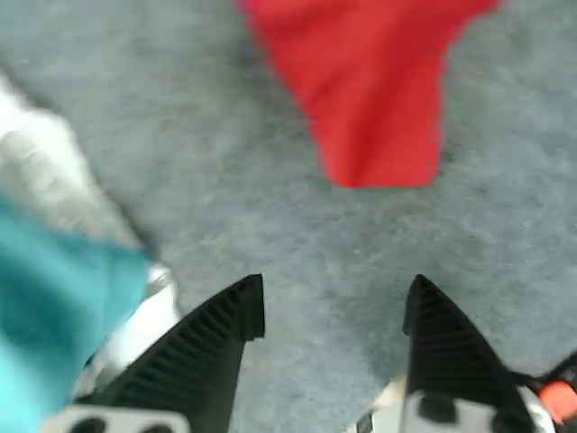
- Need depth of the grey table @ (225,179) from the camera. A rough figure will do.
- ~23 cm.
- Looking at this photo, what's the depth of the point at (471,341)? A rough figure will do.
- ~10 cm.
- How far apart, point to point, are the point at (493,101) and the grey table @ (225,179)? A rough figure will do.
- ~15 cm.
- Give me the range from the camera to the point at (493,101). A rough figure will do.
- ~21 cm.
